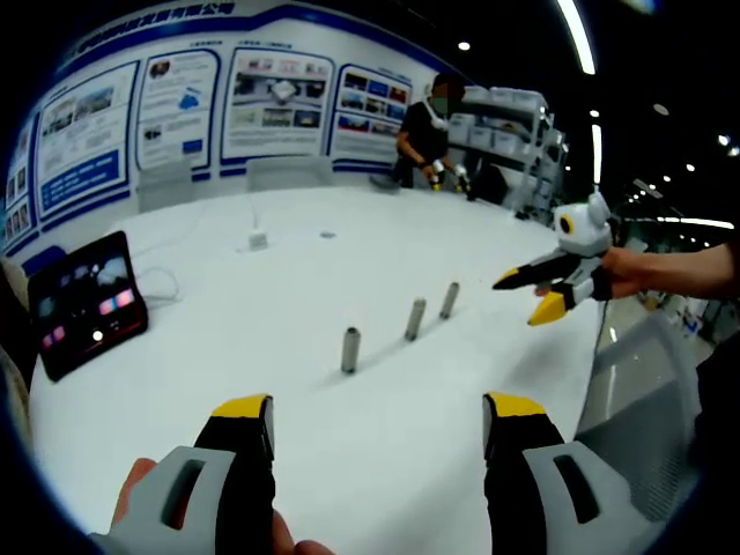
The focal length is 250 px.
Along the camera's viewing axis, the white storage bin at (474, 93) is 1922 mm out.
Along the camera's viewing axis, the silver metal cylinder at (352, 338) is 218 mm out.
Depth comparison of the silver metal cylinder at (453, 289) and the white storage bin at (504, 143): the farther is the white storage bin.
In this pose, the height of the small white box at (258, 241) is 40 mm.
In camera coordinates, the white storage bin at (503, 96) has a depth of 1710 mm.
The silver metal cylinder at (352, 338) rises 57 mm from the table.
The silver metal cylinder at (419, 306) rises 57 mm from the table.
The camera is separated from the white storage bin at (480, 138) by 2215 mm.
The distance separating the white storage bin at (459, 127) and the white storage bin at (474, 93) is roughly 510 mm.
